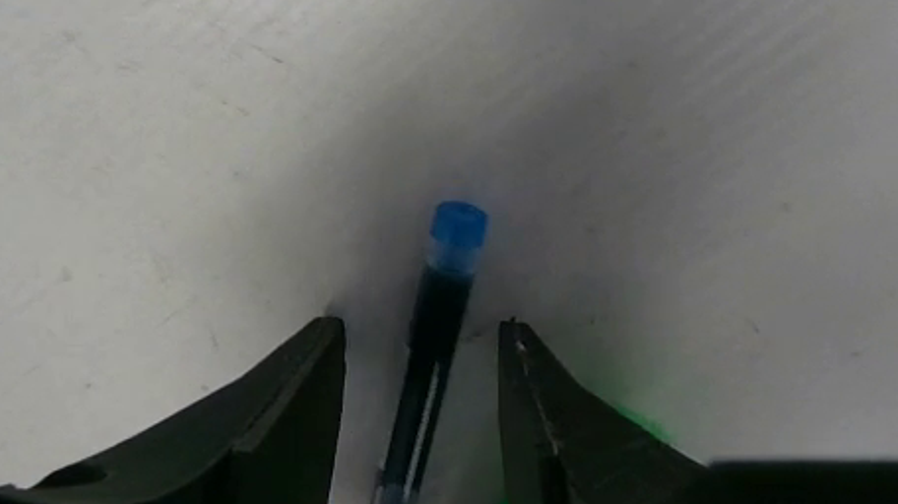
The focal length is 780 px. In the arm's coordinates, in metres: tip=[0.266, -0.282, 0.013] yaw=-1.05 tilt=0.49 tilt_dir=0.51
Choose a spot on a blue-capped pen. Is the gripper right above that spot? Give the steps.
Blue-capped pen: at (416, 400)
Spot straight below the gripper: (417, 336)
Error right in the picture ≈ 0.000 m
Error up in the picture ≈ -0.013 m
Picture right, in the arm's axes = (cos(yaw), sin(yaw)) = (cos(-1.05), sin(-1.05)) = (0.498, -0.867)
Picture up, in the arm's axes = (-sin(yaw), cos(yaw)) = (0.867, 0.498)
Move = error right × picture right + error up × picture up = 0.000 × (0.498, -0.867) + (-0.013) × (0.867, 0.498) = (-0.011, -0.006) m
Target = tip + move = (0.266, -0.282) + (-0.011, -0.006) = (0.255, -0.288) m
Length of the move = √((-0.011)² + (-0.006)²) = 0.013 m
Lined up (within 0.02 m)? 0.013 < 0.02, so yes
